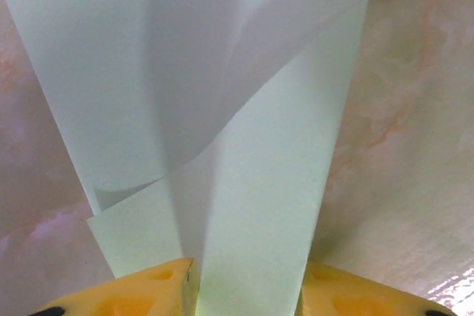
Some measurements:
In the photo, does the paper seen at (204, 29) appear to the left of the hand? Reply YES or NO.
YES
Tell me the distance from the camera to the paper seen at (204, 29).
10.4 centimetres
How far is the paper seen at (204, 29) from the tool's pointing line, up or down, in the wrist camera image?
Up by 5.3 centimetres
